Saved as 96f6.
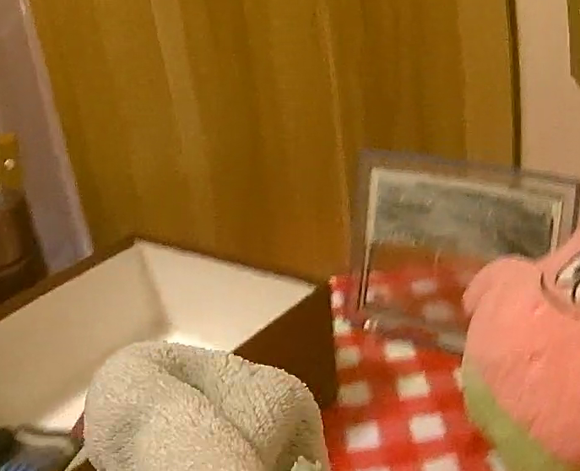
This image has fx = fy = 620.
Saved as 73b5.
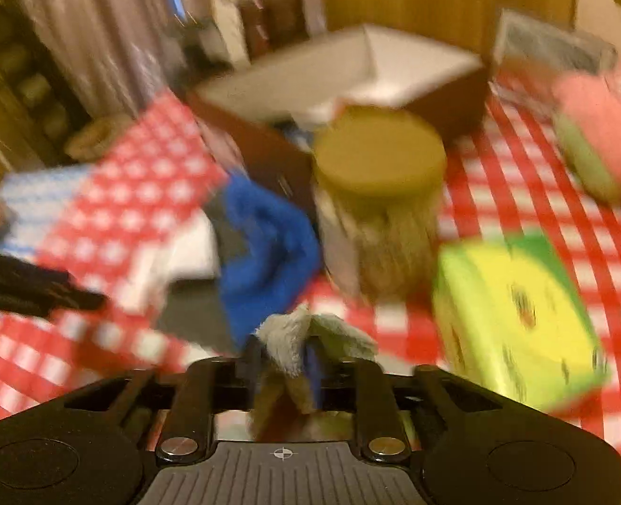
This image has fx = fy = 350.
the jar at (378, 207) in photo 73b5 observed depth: 8.5 inches
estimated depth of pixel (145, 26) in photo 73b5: 52.3 inches
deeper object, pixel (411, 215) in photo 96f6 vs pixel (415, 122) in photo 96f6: pixel (415, 122) in photo 96f6
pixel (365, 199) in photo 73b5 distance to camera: 8.4 inches
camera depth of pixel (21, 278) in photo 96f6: 22.7 inches
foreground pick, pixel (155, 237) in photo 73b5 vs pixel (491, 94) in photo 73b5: pixel (155, 237) in photo 73b5
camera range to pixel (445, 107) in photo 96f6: 26.2 inches
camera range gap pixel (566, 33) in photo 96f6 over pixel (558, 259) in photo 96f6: 3.6 inches
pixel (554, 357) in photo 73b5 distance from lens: 6.7 inches
